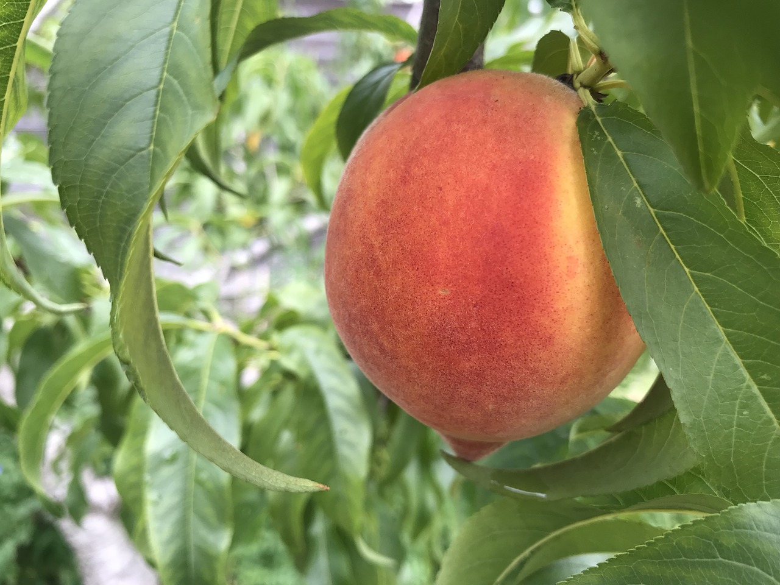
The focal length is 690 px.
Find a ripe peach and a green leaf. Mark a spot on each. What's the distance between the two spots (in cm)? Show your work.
Ripe peach: pixel (478, 261), depth ≈ 12.8 cm
Green leaf: pixel (596, 465), depth ≈ 15.8 cm
Offset across the image ≈ 5.5 cm
Depth offset = 15.8 − 12.8 = 3.0 cm
Total distance = √(offset across the image² + depth offset²) = √(5.5² + 3.0²) = 6.3 cm
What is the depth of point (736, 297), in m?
0.12
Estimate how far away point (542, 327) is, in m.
0.13
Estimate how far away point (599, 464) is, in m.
0.16
